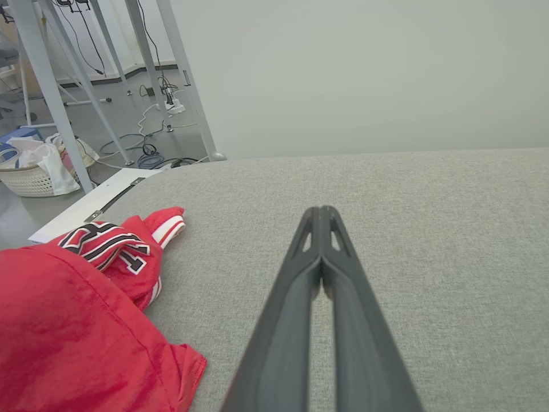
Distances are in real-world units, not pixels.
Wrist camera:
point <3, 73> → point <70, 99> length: 420 mm
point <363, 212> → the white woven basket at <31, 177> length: 1353 mm
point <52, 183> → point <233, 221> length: 1142 mm
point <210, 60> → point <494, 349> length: 676 mm
